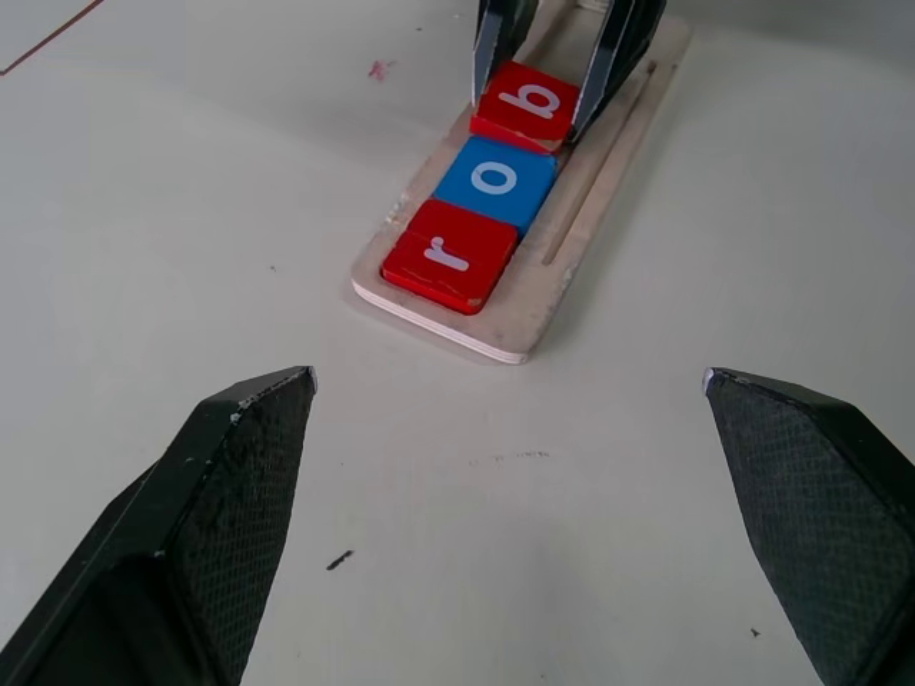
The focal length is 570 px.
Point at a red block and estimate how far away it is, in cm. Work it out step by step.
Pixel: (449, 257)
Edges: (404, 233), (499, 275)
Span in the image = √((499 − 404)² + (275 − 233)²) = 104 px
Physical span ≈ 3.2 cm
Distance from the camera = focal length × physical span ÷ span in the image = 570 × 3.2 ÷ 104 = 17.5 cm
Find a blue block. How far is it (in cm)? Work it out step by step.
Pixel: (501, 182)
Edges: (457, 160), (544, 200)
Span in the image = √((544 − 457)² + (200 − 160)²) = 96 px
Physical span ≈ 3.1 cm
Distance from the camera = focal length × physical span ÷ span in the image = 570 × 3.1 ÷ 96 = 18.4 cm
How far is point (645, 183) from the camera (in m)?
0.192
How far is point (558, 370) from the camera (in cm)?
16.5
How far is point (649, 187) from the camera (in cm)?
19.1
